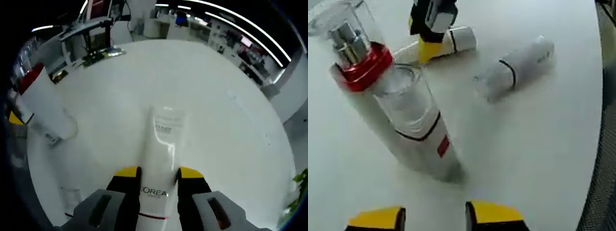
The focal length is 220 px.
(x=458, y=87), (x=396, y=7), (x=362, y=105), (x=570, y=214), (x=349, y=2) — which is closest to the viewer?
(x=349, y=2)

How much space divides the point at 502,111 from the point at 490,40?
0.144 m

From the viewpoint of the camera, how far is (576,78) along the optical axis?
0.848 ft

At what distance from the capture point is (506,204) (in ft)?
0.603

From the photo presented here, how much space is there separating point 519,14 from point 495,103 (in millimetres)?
223

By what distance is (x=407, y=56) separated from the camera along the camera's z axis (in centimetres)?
30.9

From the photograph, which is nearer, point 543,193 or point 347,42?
point 347,42

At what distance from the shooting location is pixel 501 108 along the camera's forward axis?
25.0cm

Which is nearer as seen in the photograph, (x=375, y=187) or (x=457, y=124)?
(x=375, y=187)

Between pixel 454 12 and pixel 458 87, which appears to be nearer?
pixel 454 12

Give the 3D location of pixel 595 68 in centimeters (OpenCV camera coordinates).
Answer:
(19.4, -6.3, 26.3)

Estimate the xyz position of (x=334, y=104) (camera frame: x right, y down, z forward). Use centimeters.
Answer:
(-20.1, -1.7, 30.3)

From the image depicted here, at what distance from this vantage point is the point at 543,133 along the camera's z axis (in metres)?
0.222

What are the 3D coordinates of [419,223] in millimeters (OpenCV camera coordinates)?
(-36, 102, 183)

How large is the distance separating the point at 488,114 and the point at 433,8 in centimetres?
14.0

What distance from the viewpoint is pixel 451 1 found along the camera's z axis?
0.231 m

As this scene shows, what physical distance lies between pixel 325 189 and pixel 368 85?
173 mm

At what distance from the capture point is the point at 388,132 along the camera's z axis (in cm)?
16.3

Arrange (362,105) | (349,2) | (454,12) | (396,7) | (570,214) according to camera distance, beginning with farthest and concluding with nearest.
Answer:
(396,7) > (454,12) > (570,214) > (362,105) > (349,2)

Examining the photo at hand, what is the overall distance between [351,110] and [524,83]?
9.61 inches

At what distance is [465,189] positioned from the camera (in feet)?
0.652

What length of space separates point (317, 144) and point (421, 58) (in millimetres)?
196

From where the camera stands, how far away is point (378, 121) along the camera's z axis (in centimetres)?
15.2
